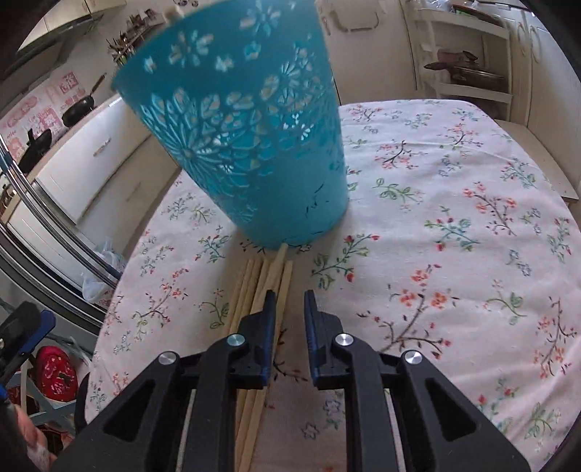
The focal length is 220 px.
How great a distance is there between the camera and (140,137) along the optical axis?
0.998 meters

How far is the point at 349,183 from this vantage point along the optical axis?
19.4cm

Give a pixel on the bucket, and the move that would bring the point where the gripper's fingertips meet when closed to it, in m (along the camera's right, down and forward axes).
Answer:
(246, 145), offset (-0.022, -0.082, -0.033)

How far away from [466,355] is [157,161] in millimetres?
1565

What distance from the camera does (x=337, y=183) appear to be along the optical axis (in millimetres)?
146

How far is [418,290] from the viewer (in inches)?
4.66

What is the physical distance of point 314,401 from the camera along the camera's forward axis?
101 mm

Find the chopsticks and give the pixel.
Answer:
(262, 287)

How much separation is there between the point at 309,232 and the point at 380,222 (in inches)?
2.14

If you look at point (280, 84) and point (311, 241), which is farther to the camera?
point (311, 241)

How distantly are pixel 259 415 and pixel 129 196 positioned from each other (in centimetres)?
131.8

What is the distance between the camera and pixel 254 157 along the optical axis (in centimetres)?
10.2

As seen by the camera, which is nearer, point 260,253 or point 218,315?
point 218,315

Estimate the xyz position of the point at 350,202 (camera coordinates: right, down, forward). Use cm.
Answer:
(5.0, -3.4, 17.9)

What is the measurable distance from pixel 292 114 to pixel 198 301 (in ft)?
0.496

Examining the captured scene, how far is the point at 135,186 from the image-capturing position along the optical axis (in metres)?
1.038

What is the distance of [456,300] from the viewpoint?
0.104 m

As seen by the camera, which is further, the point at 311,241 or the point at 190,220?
the point at 190,220

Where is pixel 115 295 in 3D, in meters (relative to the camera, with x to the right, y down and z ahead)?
(-0.215, 0.063, 0.206)
